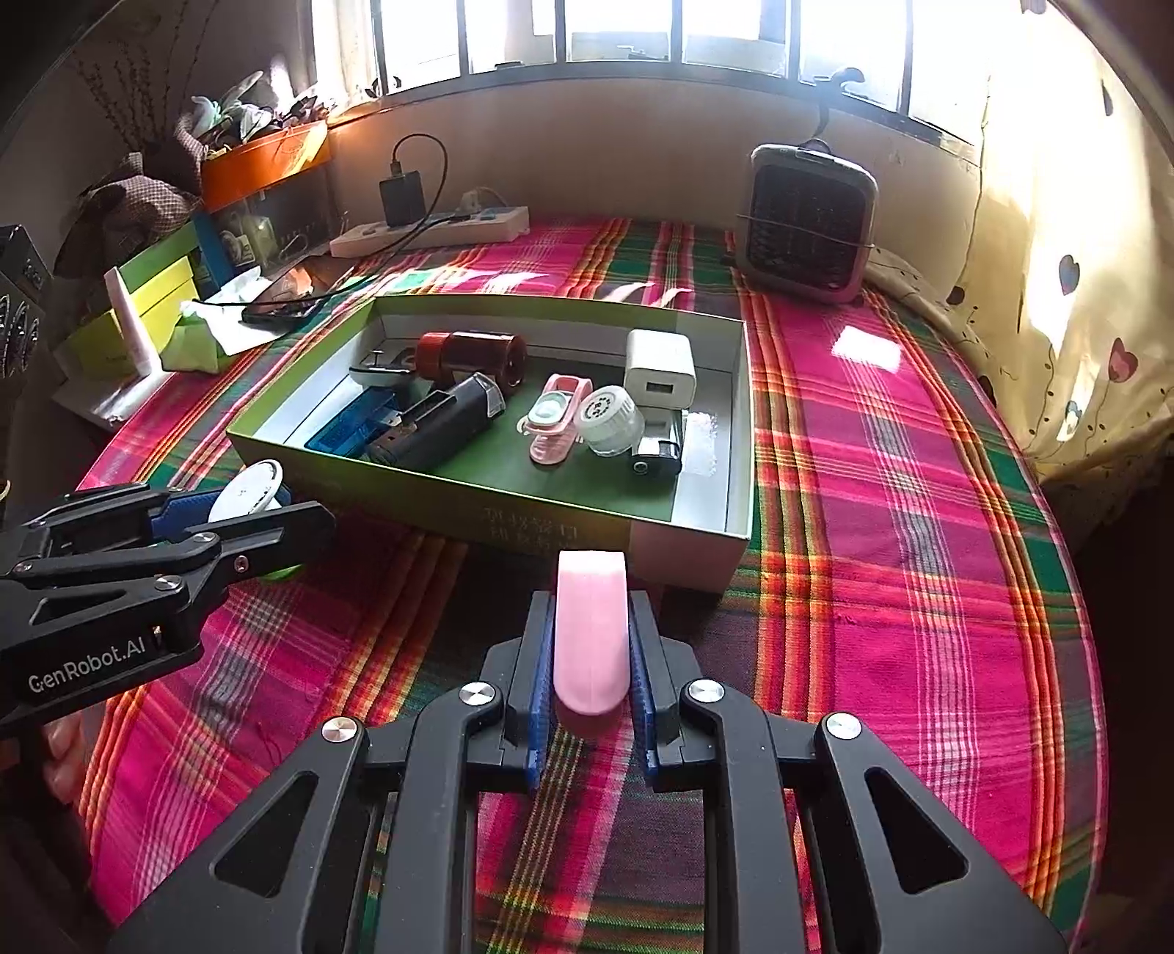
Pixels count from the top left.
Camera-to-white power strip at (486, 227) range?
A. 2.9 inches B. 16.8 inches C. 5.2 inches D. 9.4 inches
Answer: B.
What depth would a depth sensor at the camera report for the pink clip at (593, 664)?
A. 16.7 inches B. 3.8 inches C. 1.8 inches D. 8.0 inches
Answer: B.
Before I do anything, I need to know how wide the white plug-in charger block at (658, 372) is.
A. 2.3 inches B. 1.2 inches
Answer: B.
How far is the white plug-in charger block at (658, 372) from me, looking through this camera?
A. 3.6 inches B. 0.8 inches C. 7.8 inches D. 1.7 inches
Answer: C.
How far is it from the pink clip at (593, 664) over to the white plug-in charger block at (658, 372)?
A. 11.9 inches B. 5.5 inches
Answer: B.
